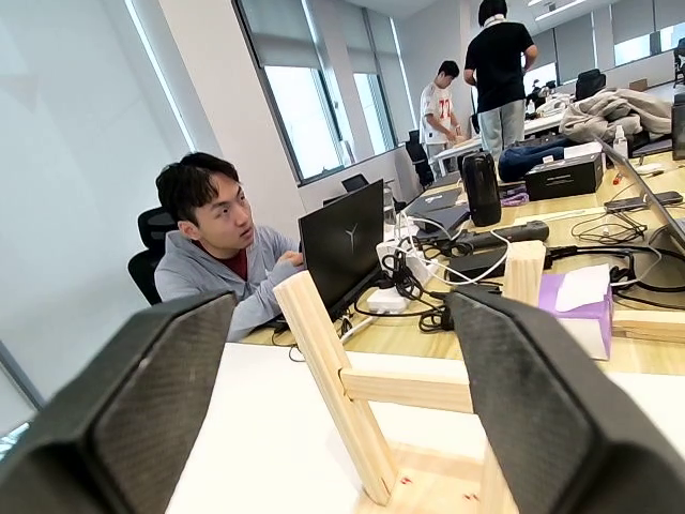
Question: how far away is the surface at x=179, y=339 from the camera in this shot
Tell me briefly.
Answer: About 72 mm from the camera.

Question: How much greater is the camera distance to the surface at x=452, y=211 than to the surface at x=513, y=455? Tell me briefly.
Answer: 1111 mm, approximately.

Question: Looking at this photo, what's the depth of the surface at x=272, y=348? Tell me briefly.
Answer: Approximately 694 mm.

